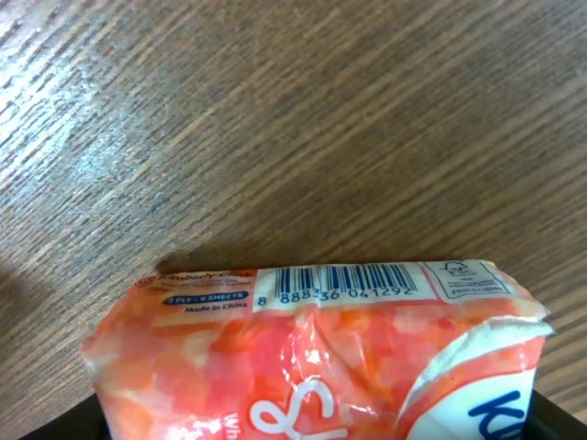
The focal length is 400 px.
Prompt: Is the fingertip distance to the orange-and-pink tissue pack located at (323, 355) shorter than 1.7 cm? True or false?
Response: False.

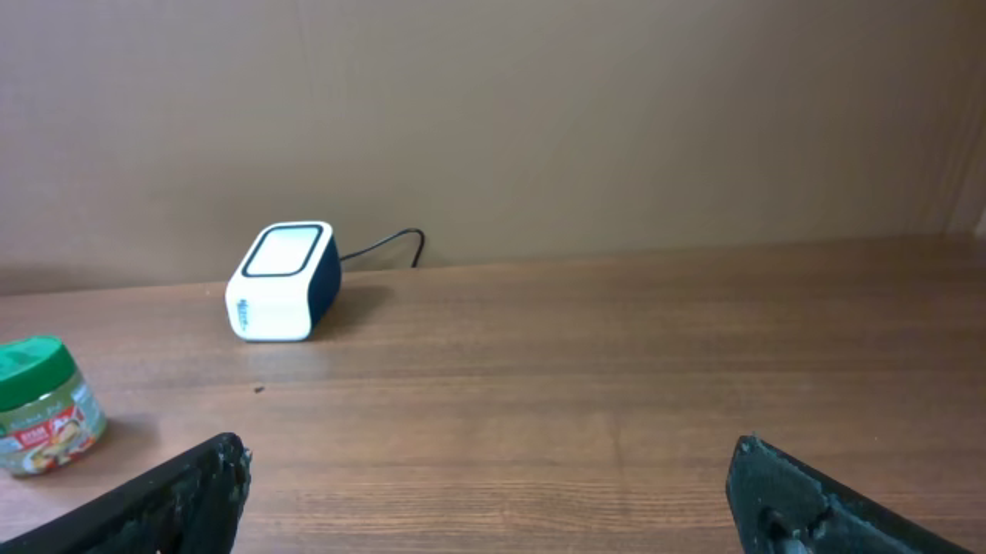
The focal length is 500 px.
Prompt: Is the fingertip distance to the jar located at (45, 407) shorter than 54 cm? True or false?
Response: True.

